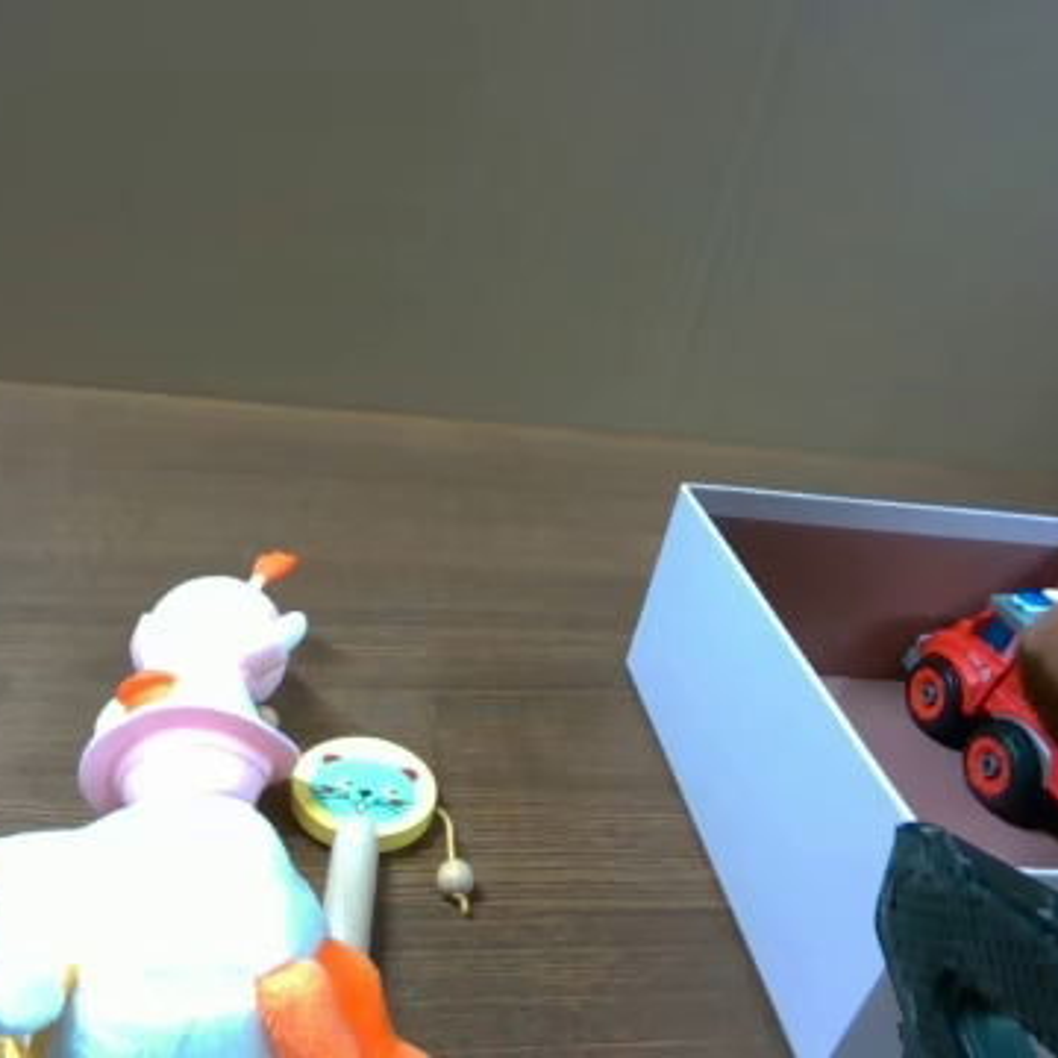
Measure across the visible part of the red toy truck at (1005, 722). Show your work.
Actual span ≈ 8.2 cm
Opposite edges: (975, 619), (1035, 822)
Span in the image = √((1035 − 975)² + (822 − 619)²) = 212 px
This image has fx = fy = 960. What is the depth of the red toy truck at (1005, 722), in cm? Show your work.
Depth = focal length × actual span / span in the image = 960 × 8.2 / 212 = 37.1 cm
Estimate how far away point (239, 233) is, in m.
0.566
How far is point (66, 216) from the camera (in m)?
0.551
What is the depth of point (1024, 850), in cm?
35.4
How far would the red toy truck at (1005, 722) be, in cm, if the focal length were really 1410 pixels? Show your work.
Depth = focal length × actual span / span in the image = 1410 × 8.2 / 212 = 54.5 cm
